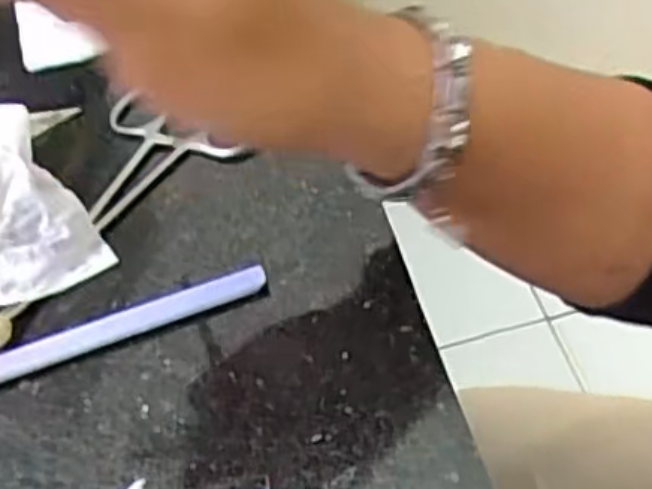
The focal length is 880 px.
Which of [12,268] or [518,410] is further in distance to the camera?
[518,410]

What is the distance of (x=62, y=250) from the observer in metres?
0.30

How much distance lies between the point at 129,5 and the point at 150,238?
0.13 m

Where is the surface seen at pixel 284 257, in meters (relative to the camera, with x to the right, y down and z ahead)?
(-0.013, 0.004, 0.298)

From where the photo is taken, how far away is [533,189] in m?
0.27

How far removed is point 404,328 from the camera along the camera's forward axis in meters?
0.27

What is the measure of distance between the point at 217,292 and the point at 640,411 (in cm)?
33.2

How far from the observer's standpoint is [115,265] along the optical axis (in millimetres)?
307

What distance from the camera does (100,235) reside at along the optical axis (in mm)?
314

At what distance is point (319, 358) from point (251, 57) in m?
0.10

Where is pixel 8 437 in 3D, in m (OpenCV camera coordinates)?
(-0.090, 0.055, 0.265)

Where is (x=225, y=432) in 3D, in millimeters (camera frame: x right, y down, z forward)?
(-28, 53, 256)

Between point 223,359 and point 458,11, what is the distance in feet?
3.77

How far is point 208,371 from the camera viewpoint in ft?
0.89

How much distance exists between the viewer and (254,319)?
28.2 centimetres

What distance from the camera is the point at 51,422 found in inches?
10.52

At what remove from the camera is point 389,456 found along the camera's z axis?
0.798ft

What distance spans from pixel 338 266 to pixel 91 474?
0.10 meters

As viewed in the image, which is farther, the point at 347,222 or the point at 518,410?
the point at 518,410

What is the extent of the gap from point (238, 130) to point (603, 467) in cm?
35.6
